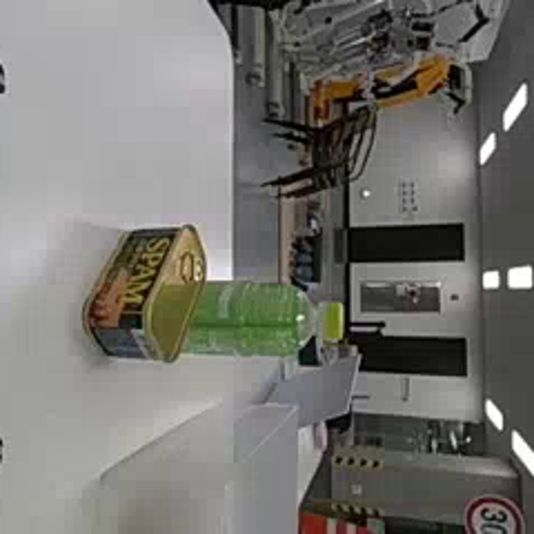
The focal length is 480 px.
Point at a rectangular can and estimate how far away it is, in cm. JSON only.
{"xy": [141, 305], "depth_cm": 30.0}
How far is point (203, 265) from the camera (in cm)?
38.1
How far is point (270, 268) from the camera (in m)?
4.208
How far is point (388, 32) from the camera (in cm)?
339.0
